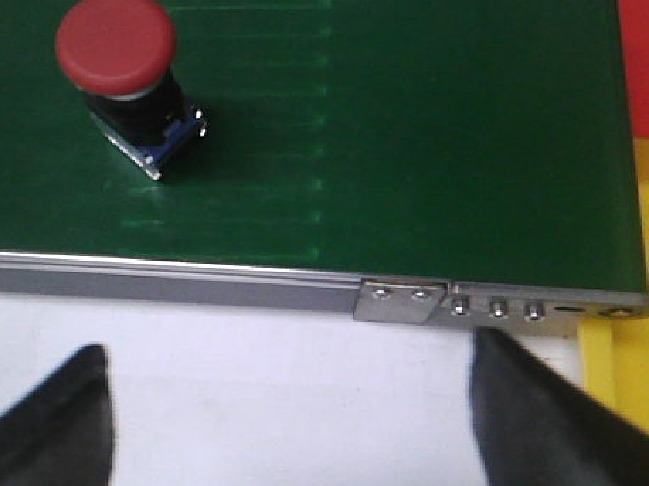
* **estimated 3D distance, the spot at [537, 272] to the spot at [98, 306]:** 20.3 cm
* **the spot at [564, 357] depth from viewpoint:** 33.8 cm
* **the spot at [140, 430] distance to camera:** 32.1 cm
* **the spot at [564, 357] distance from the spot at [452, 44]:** 15.4 cm
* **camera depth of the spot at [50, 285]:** 31.6 cm
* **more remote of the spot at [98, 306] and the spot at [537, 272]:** The spot at [98, 306]
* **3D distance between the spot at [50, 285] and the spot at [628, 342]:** 26.9 cm
